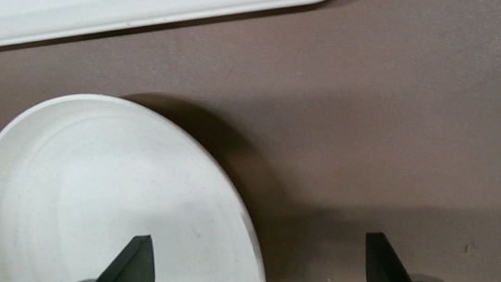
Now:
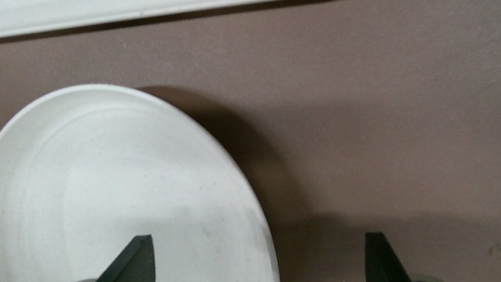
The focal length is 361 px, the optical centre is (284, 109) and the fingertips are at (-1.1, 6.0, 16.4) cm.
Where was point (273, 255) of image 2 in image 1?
[259, 256]
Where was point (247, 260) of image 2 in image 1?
[236, 260]
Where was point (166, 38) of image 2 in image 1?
[153, 47]
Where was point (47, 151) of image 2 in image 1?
[41, 157]
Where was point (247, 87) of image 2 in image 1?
[233, 93]
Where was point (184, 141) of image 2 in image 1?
[172, 147]
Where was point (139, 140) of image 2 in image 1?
[130, 146]
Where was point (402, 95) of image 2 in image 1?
[382, 101]
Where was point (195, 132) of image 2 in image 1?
[182, 139]
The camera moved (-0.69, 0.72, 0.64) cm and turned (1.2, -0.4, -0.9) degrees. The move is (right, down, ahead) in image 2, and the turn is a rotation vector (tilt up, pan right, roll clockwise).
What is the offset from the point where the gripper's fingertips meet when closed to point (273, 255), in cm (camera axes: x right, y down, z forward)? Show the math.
Match in image 1: (259, 256)
Lens distortion: small
Corrected for the turn = (259, 256) rotated by (-1.2, 0.4, 0.9) degrees = (259, 264)
Shift in x = 259 - 273 = -14 px
Pixels from centre = 259 - 284 = -25 px
Depth = (focal length * move right - pixels from centre * move ahead) / shift = (361 * (-0.69) - (-25) * 0.64) / (-14) = (-249.09 - (-16)) / (-14) = -233.09 / (-14) = 16.6 cm
Right of the camera = (x - centre x) * depth / focal length = (273 - 284) * 16.6 / 361 = -0.5 cm
Down from the camera = (y - centre y) * depth / focal length = (255 - 109) * 16.6 / 361 = 6.7 cm
Offset = (right, down, depth) - fingertips = (-0.5, 6.7, 16.6) - (-1.1, 6.0, 16.4) = (0.6, 0.7, 0.2) cm
Is that point where the fingertips would close? yes
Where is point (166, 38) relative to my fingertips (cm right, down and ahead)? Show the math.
Match in image 1: (153, 47)
Lens distortion: small
Corrected for the turn = (153, 47) rotated by (-1.2, 0.4, 0.9) degrees = (157, 53)
Shift in y = 53 - 38 = 15 px
Pixels from centre = 53 - 109 = -56 px
Depth = (focal length * move down - pixels from centre * move ahead) / shift = (361 * 0.72 - (-56) * 0.64) / 15 = (259.92 - (-35.84)) / 15 = 295.76 / 15 = 19.7 cm
Right of the camera = (x - centre x) * depth / focal length = (166 - 284) * 19.7 / 361 = -6.4 cm
Down from the camera = (y - centre y) * depth / focal length = (38 - 109) * 19.7 / 361 = -3.9 cm
Offset = (right, down, depth) - fingertips = (-6.4, -3.9, 19.7) - (-1.1, 6.0, 16.4) = (-5.3, -9.9, 3.3) cm
Is that point where the fingertips would close? no
